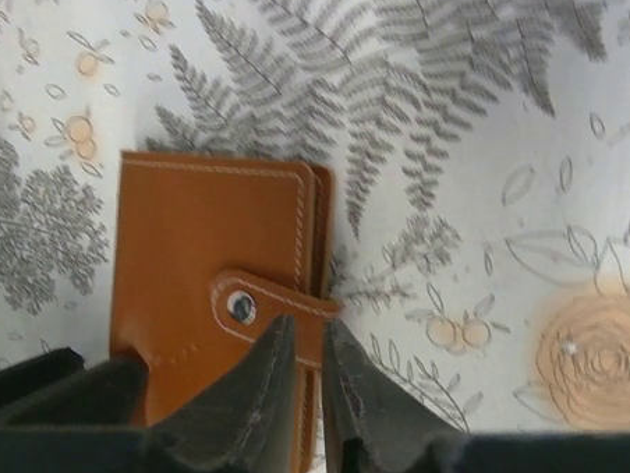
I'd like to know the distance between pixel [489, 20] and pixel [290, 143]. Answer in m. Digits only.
0.070
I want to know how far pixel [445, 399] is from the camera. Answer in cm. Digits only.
18.8
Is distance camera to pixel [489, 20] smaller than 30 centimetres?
yes
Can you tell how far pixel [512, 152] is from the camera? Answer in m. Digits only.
0.176
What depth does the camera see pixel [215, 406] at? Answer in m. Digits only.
0.088
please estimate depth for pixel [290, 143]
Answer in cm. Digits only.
19.8
